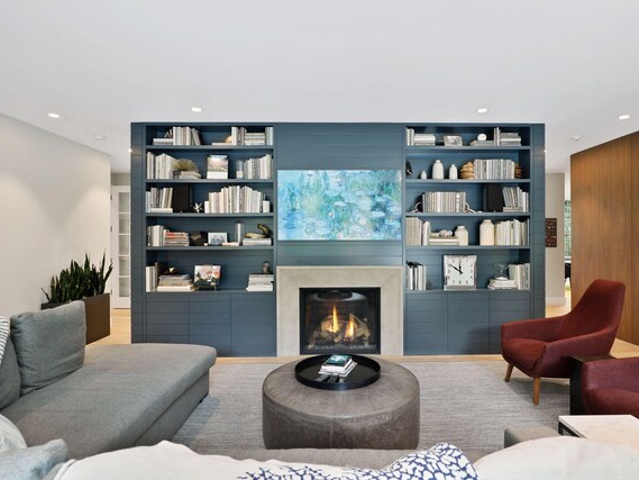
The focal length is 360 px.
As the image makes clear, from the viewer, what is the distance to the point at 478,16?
199cm

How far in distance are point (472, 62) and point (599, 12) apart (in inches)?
29.4

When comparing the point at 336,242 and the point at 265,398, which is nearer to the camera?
the point at 265,398

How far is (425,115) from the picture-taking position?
142 inches

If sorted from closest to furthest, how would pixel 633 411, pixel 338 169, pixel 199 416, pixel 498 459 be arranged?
pixel 498 459, pixel 633 411, pixel 199 416, pixel 338 169

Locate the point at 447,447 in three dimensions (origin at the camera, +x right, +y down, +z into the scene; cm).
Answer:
(28, 45, 77)

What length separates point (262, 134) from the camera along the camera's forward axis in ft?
13.0

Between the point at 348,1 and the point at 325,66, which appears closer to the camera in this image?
the point at 348,1

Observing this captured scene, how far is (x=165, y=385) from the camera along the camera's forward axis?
211 centimetres

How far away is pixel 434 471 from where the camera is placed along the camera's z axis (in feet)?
2.29

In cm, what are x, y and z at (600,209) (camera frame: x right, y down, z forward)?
(370, -40, 461)

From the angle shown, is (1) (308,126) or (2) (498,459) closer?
(2) (498,459)

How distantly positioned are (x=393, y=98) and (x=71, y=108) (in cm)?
304

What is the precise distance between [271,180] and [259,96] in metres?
0.97

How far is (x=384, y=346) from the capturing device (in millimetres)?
3808

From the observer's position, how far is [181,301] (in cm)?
394

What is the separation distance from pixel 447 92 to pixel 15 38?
3.06 m

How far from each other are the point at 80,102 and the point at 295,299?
2731 mm

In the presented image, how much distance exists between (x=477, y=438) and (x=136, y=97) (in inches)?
147

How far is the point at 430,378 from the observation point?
10.6ft

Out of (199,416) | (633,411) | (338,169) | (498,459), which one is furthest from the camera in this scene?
(338,169)

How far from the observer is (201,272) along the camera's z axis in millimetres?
4072

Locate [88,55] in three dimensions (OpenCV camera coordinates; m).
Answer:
(-1.57, -1.25, 2.53)
